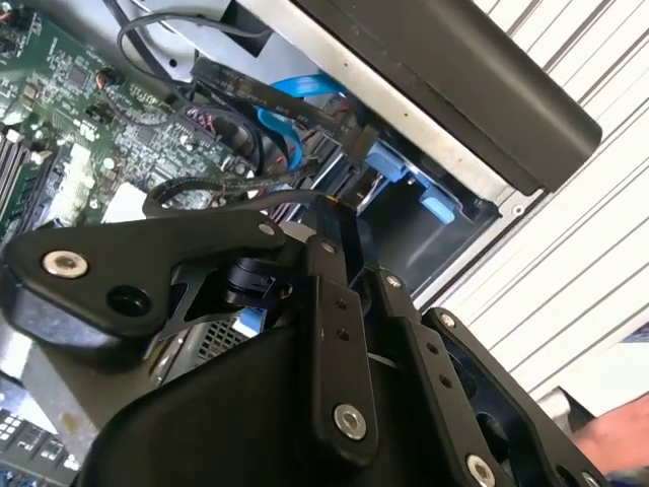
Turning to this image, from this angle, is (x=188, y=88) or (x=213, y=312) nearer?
(x=213, y=312)

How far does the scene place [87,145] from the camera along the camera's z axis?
31.3 centimetres

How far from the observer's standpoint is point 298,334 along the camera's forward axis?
0.090m

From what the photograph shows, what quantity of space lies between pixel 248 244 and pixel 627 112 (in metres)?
0.328

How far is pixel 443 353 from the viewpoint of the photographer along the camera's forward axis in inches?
3.79

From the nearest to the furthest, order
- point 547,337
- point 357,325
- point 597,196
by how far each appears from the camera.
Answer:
point 357,325
point 597,196
point 547,337

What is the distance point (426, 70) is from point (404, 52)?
0.033 feet

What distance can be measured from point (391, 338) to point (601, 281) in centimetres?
35.4

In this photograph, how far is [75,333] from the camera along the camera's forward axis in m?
0.065

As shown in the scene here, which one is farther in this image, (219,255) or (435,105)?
(435,105)

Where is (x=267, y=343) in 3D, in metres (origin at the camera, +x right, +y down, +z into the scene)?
(-0.012, 0.021, 0.084)

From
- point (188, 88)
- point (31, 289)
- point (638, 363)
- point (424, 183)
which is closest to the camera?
point (31, 289)

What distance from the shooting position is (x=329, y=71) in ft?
0.470

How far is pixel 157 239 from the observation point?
88mm

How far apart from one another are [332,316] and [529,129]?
11.3cm

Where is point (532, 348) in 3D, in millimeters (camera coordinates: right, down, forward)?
(213, 108, 405)

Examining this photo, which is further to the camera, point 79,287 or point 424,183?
point 424,183

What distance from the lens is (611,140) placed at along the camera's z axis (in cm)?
30.7

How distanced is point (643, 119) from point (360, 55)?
278 mm

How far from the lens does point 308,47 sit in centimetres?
14.0

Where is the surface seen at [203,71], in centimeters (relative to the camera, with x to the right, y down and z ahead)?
(-4.0, -5.8, 13.5)

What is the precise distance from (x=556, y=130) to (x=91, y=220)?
34.4cm

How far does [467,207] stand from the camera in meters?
0.178
